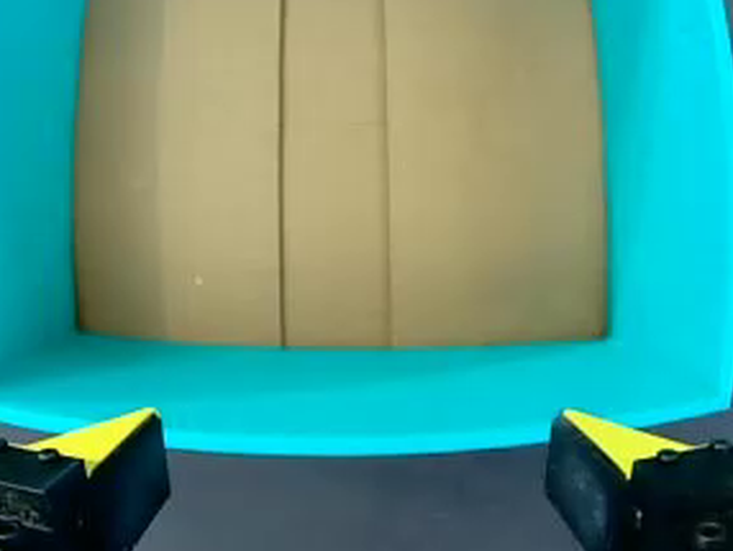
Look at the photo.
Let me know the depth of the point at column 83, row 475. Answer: 7.5 cm
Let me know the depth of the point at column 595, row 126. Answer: 32.8 cm
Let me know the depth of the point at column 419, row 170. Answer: 32.8 cm
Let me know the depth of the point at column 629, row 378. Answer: 25.7 cm
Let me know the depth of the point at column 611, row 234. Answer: 33.0 cm
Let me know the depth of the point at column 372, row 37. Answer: 31.7 cm
